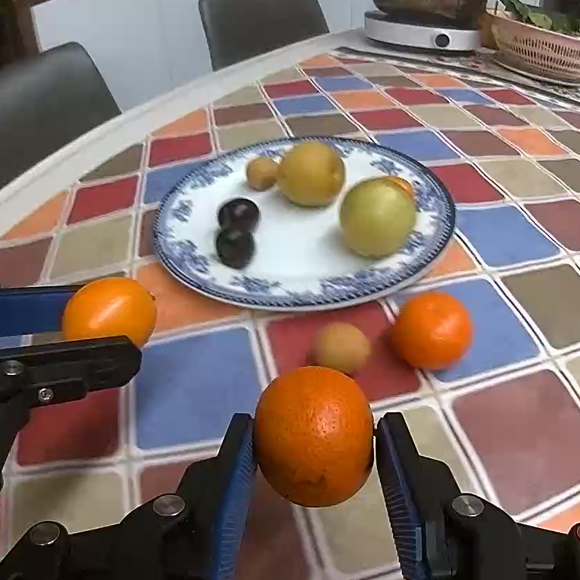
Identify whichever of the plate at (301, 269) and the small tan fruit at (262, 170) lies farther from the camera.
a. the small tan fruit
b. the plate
a.
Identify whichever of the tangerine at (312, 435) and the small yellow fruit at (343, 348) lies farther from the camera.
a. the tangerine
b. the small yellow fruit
b.
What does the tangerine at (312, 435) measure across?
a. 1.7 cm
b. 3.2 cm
b.
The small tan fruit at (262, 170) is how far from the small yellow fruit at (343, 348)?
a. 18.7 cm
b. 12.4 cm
a.
